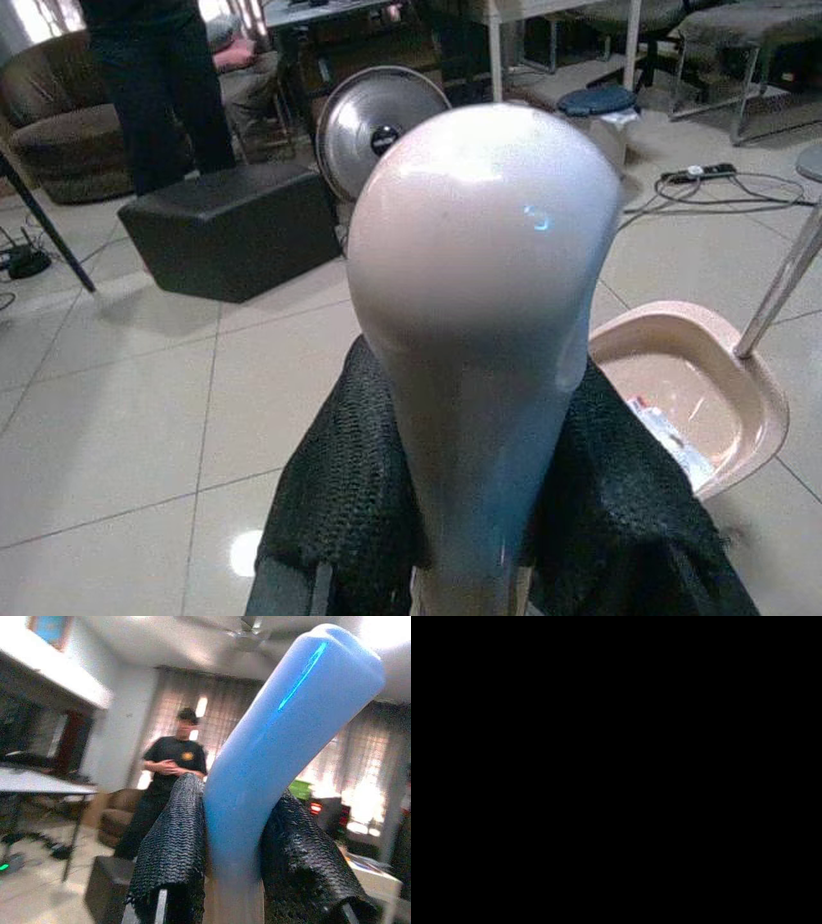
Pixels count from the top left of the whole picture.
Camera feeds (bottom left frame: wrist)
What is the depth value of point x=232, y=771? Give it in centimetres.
7.1
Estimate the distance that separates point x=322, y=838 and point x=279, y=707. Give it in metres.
0.035
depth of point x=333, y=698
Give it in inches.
2.6
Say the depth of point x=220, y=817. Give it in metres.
0.072
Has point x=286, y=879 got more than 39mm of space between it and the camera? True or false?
true
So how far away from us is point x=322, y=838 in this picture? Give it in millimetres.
65
